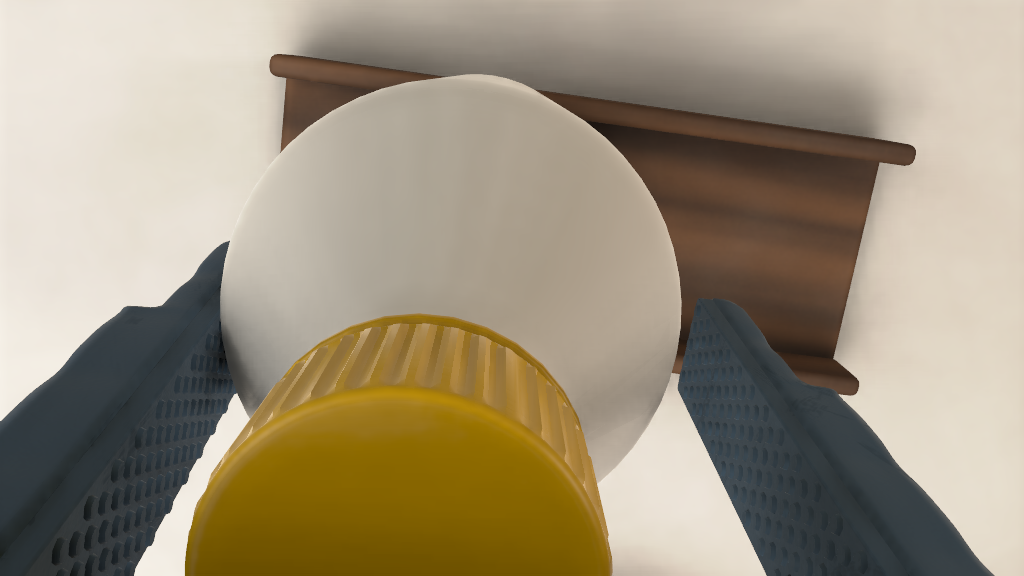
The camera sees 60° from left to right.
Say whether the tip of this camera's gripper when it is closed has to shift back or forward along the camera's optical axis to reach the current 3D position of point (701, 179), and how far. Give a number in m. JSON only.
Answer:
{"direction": "forward", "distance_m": 0.152}

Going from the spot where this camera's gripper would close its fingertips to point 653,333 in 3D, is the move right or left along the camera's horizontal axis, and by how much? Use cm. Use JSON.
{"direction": "right", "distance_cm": 3.0}

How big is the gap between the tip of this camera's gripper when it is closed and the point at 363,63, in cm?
18.4

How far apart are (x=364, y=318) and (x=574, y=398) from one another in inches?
1.19

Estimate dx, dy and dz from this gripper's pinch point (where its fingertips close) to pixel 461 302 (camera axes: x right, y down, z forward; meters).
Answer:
(0.001, -0.005, -0.097)

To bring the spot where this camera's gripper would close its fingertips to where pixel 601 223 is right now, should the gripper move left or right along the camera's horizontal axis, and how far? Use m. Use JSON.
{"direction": "right", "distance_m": 0.021}

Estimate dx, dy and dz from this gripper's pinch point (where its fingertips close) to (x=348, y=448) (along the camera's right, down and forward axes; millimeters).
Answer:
(-7, 6, -133)

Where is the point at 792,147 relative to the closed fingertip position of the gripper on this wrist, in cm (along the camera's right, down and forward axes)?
(11.1, -5.9, 12.3)

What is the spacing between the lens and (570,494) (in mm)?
76

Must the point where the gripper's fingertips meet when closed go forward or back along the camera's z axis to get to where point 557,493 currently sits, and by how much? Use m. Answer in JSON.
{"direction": "back", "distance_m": 0.132}

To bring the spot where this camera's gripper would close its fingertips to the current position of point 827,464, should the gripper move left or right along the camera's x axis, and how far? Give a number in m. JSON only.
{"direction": "right", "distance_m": 0.056}

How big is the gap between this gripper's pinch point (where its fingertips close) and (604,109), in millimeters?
143

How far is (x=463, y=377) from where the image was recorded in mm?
81

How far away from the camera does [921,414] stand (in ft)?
1.303

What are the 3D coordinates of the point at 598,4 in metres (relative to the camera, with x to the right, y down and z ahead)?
(0.034, -0.112, 0.353)

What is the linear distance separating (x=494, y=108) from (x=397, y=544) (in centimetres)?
8.7

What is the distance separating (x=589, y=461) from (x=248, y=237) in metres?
0.083

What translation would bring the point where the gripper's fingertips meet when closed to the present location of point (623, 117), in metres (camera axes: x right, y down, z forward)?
(0.048, -0.069, 0.118)

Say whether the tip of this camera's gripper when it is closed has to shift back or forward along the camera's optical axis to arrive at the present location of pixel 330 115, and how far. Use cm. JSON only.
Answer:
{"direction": "back", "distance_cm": 5.3}

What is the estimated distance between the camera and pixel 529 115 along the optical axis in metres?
0.149
